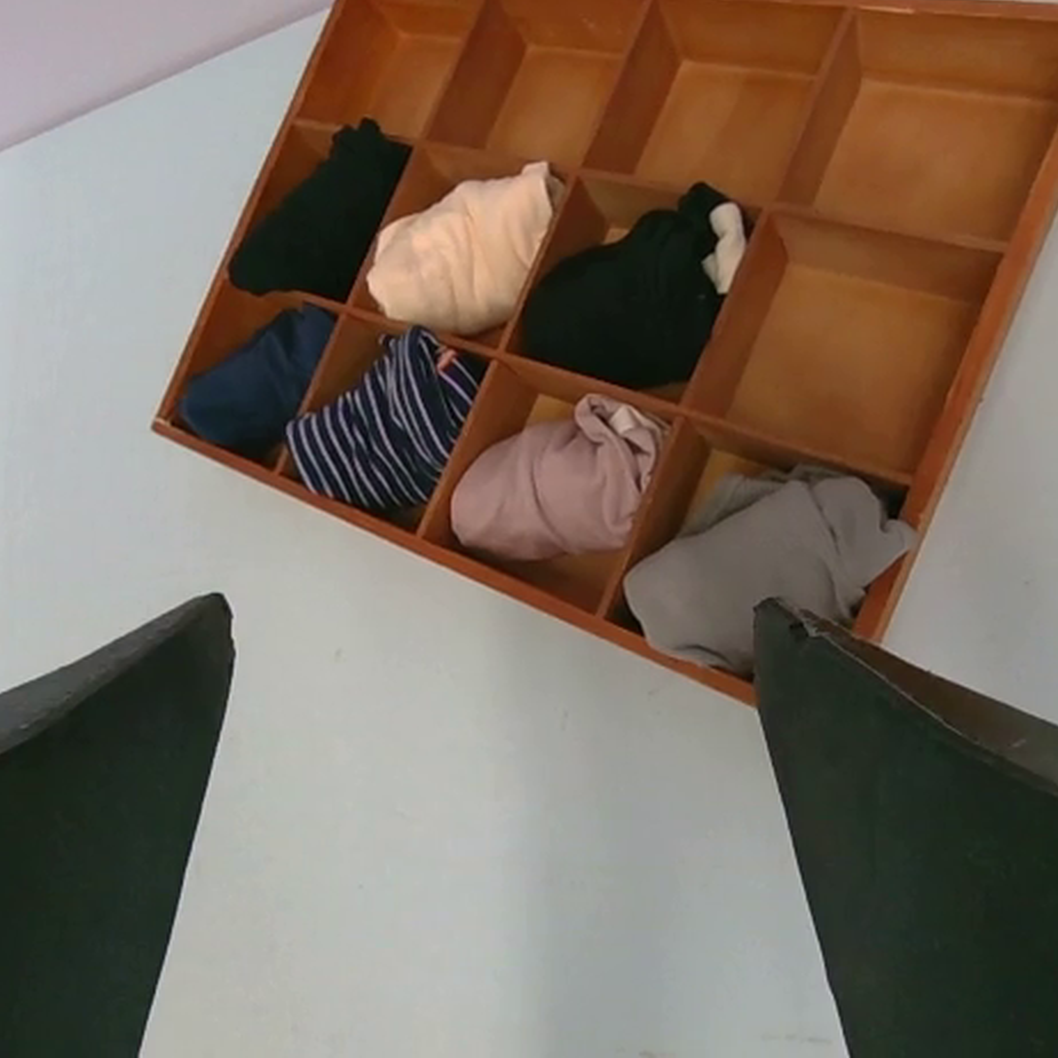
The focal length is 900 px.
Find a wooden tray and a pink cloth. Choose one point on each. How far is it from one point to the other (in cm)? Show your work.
Wooden tray: at (894, 136), depth ≈ 36.1 cm
Pink cloth: at (559, 486), depth ≈ 35.3 cm
Difference in the image plane ≈ 19.8 cm
Depth difference = 36.1 - 35.3 = 0.8 cm
Total distance = √(difference in the image plane² + depth difference²) = √(19.8² + 0.8²) = 19.8 cm
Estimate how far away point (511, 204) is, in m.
0.37
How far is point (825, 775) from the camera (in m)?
0.12
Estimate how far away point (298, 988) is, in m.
0.41
